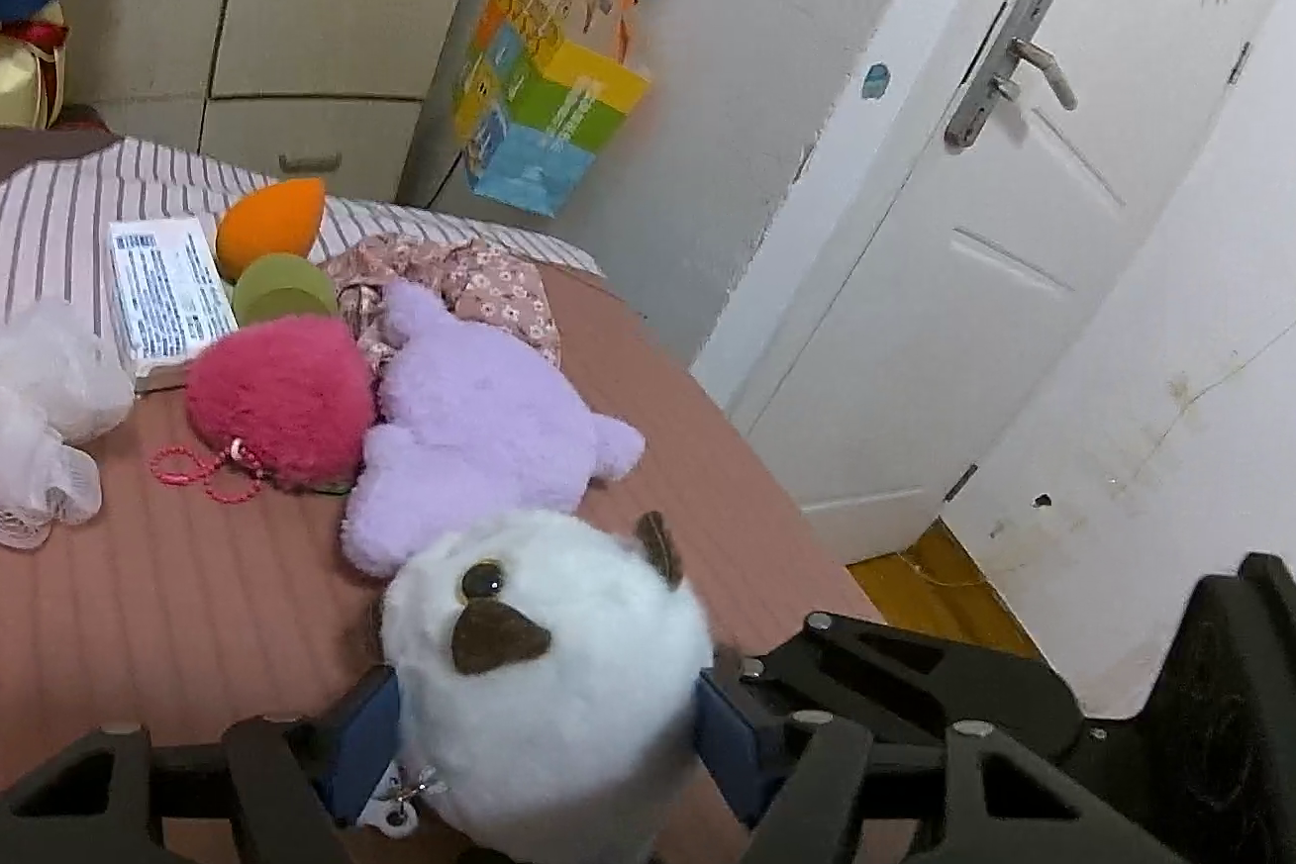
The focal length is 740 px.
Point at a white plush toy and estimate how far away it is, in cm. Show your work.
Location: (546, 647)
Edge pixels: (401, 691), (694, 698)
Apparent span = sqrt((694 - 401)**2 + (698 - 691)**2) = 293 px
Physical span ~ 5.7 cm
Distance = focal length * physical span / apparent span = 740 * 5.7 / 293 = 14.4 cm
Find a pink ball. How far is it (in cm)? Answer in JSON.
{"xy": [287, 388], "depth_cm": 21.0}
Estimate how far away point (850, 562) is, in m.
1.388
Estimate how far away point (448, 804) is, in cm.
14.0
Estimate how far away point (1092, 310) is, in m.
1.073
